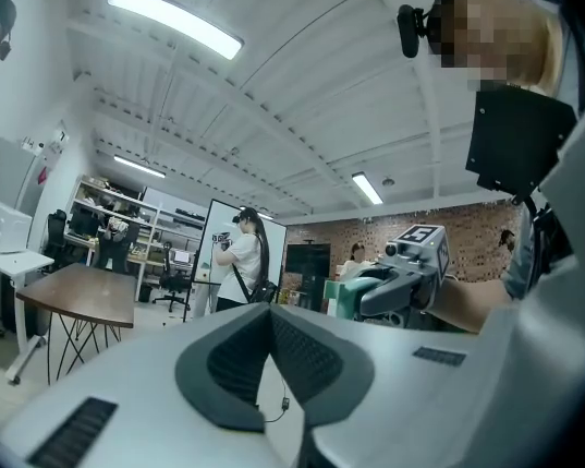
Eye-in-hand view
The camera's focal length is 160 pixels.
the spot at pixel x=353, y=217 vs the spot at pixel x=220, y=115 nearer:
the spot at pixel x=220, y=115
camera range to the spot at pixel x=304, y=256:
4.23 metres
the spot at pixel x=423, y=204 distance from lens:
3.36 metres
